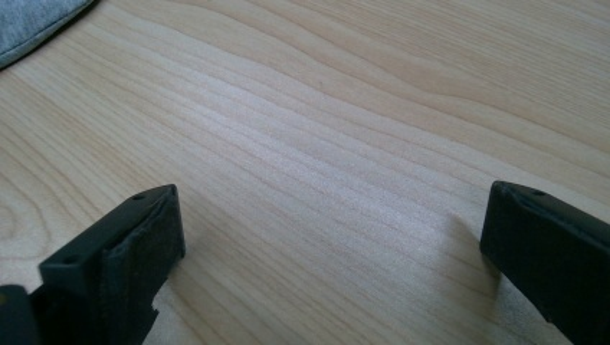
Q: The point at (288, 298) closer than 55 mm to the lens? Answer in JSON.
A: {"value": false}
Q: Work out how far the beanie near (28, 22) is from the point at (74, 171). [mm] Answer in JSON.
A: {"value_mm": 82}
Q: Check whether the beanie near (28, 22) lies at a greater depth than the point at (74, 171). Answer in JSON.
A: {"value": true}
Q: please estimate depth for the point at (251, 32)
[mm] Answer in JSON.
A: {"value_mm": 141}
